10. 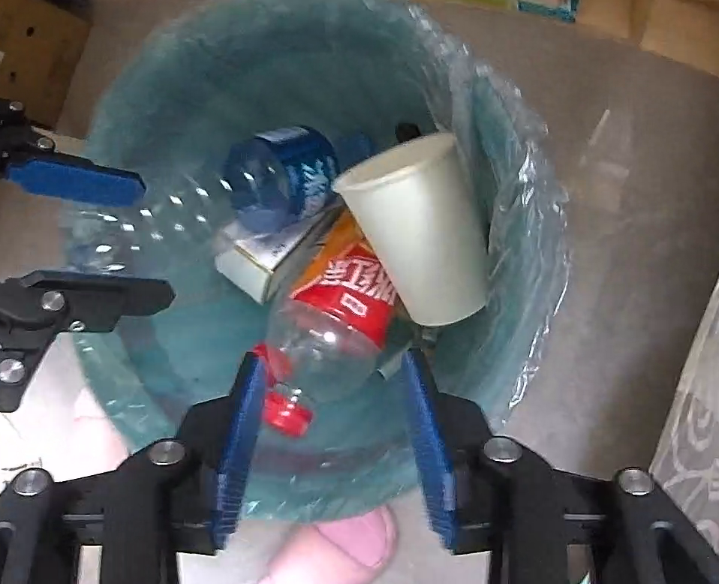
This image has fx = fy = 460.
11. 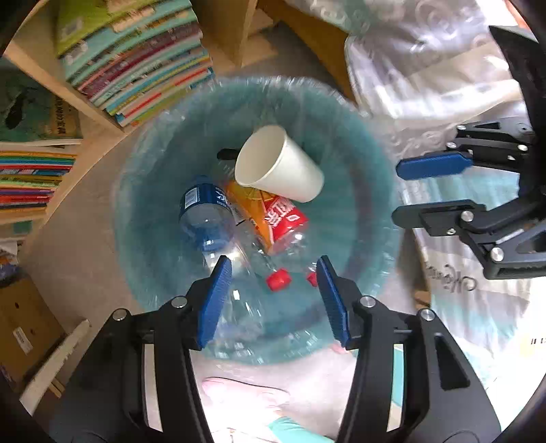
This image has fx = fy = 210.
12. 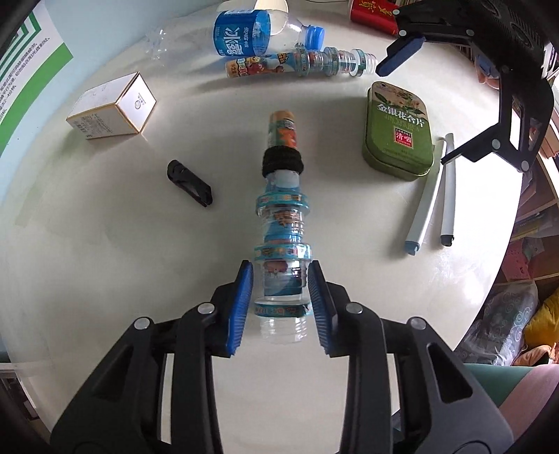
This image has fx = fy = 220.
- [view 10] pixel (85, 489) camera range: 65 mm.
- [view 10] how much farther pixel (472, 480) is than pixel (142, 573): 28 mm.
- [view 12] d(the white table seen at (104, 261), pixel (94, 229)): 34 mm.
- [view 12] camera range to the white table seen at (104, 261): 131 mm.
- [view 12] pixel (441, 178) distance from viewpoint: 152 mm.
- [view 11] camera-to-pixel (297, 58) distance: 350 mm.
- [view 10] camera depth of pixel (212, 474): 73 mm.
